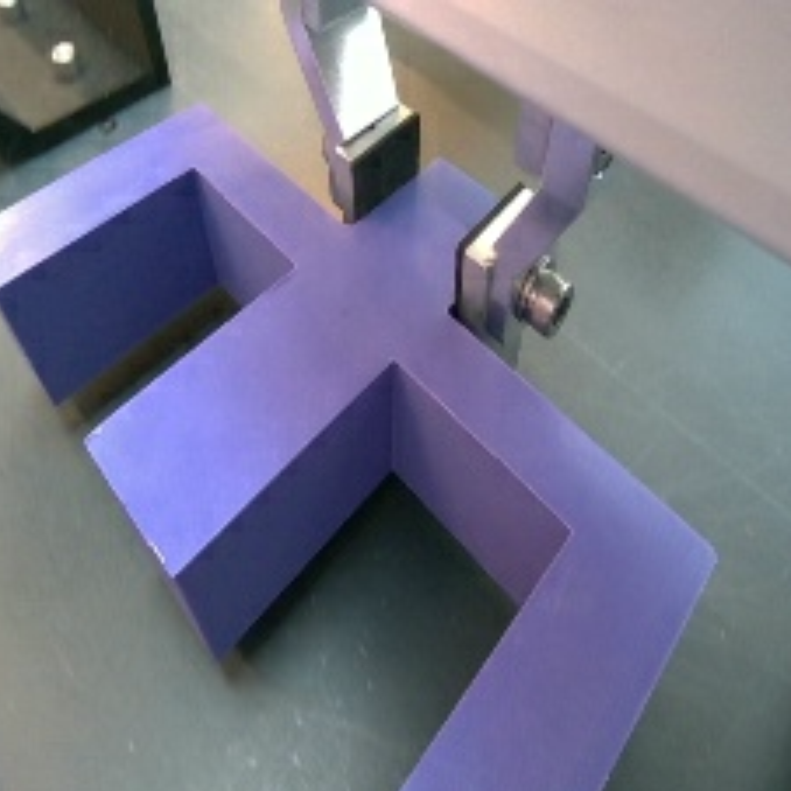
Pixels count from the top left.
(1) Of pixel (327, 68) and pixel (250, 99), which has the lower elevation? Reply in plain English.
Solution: It's pixel (250, 99).
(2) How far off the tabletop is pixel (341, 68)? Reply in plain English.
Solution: Its height is 5.5 centimeters.
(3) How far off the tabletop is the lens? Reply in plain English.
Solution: The camera is at 12.2 centimeters.
